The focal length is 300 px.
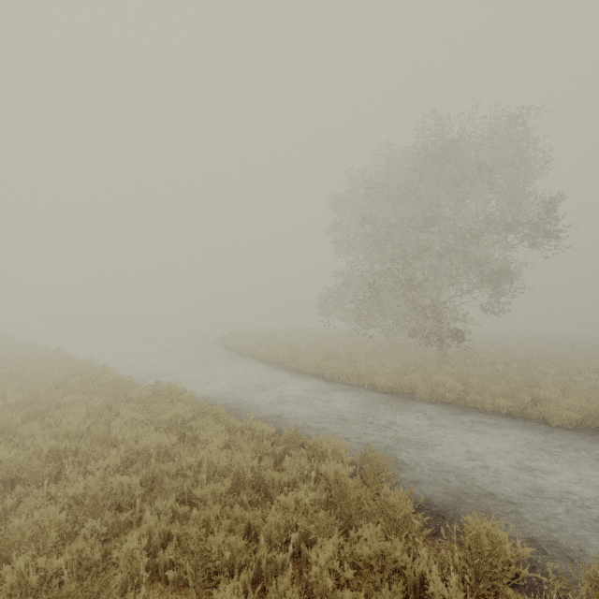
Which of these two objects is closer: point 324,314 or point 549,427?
point 549,427

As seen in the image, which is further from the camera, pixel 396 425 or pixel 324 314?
pixel 324 314

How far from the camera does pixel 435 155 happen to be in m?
15.5

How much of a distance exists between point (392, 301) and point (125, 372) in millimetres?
14782

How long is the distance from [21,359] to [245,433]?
479 inches

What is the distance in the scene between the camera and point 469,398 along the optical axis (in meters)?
10.6

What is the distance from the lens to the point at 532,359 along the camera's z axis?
17.5m

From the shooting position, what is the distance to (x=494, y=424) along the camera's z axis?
8.86 metres

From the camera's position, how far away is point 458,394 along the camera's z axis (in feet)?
36.0

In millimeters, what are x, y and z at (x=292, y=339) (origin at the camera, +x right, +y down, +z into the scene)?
(-595, 3374, 25406)

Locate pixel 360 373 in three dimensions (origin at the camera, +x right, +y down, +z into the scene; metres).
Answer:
(2.79, 3.39, 13.64)

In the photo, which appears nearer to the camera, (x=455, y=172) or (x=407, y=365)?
(x=407, y=365)

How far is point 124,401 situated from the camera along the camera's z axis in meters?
8.80

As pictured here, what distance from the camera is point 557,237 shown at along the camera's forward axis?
14.8 m

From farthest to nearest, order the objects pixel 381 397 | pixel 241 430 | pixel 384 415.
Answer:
pixel 381 397, pixel 384 415, pixel 241 430

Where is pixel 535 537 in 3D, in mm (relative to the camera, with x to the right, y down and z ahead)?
(3501, 3529, 4438)

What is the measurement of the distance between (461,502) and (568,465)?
3506mm

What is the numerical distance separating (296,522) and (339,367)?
9965 millimetres

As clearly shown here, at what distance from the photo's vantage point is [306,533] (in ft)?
13.4

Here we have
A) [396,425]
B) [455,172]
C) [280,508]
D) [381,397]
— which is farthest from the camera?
[455,172]

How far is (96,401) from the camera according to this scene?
8977 millimetres

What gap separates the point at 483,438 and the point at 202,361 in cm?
1429
